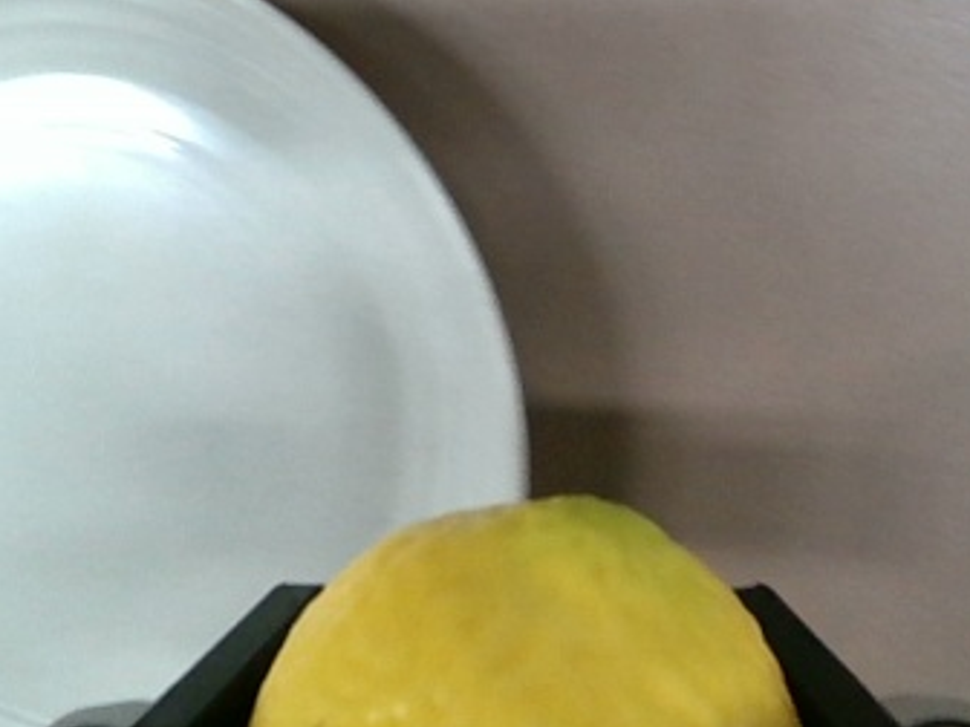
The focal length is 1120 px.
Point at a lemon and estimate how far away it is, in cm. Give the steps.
Location: (526, 696)
Opposite edges: (261, 693), (786, 693)
Span in pixels = 786 − 261 = 525 px
Actual span ≈ 5.4 cm
Distance = focal length × actual span / span in pixels = 1120 × 5.4 / 525 = 11.5 cm
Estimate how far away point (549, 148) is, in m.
0.218
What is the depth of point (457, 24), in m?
0.216
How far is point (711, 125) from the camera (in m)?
0.213
